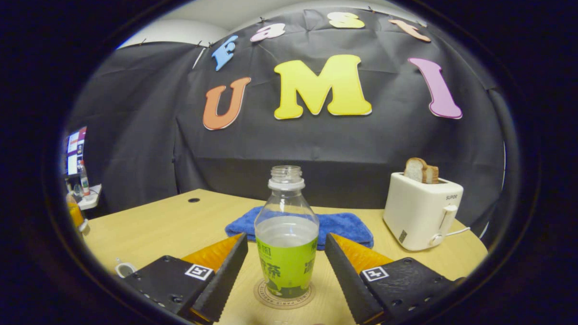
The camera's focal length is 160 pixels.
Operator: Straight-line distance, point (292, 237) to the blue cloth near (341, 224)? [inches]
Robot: Looks like 10.8 inches.
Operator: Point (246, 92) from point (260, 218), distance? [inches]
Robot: I'd say 26.5 inches.
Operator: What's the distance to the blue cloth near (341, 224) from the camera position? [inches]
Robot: The depth is 13.2 inches.
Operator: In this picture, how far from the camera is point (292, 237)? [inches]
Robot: I'd estimate 4.4 inches.
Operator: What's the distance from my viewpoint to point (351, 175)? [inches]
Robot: Point (351, 175) sits about 18.3 inches away.
